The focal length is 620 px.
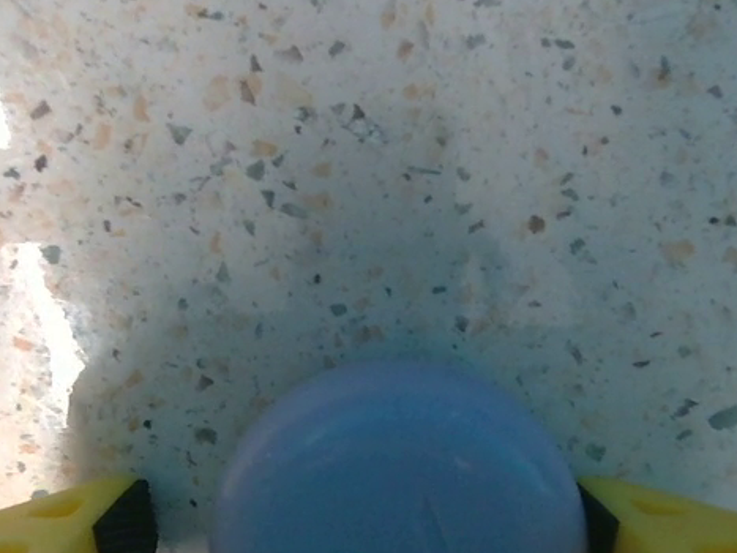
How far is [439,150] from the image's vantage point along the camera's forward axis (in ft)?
0.284

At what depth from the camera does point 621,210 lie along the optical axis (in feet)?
0.290

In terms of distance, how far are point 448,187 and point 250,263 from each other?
3.0 centimetres

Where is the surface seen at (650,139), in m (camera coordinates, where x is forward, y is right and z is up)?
(0.087, 0.039, 0.019)

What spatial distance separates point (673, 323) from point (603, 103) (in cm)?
3.3

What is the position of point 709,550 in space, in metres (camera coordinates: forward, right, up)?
(0.070, 0.038, -0.031)

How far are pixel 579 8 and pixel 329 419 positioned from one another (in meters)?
0.064

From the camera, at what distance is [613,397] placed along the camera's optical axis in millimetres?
92

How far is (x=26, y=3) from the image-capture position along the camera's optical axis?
0.270ft

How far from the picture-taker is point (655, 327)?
0.299 ft

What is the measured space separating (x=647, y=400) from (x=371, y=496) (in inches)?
1.80

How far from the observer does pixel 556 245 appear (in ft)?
0.292

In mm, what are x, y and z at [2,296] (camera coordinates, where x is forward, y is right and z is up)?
(88, -54, -3)

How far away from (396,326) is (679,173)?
45 millimetres

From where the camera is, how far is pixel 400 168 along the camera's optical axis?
3.42 inches

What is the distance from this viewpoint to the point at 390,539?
7.4cm

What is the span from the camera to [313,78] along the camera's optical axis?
0.278 feet
